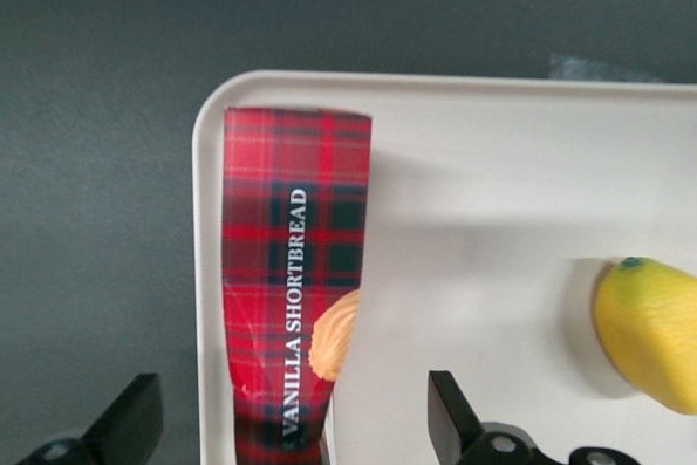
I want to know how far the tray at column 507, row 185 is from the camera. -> 23.3cm
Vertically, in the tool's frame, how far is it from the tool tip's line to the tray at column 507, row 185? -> up: 6.3cm
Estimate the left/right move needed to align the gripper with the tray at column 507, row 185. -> right: 10.6cm
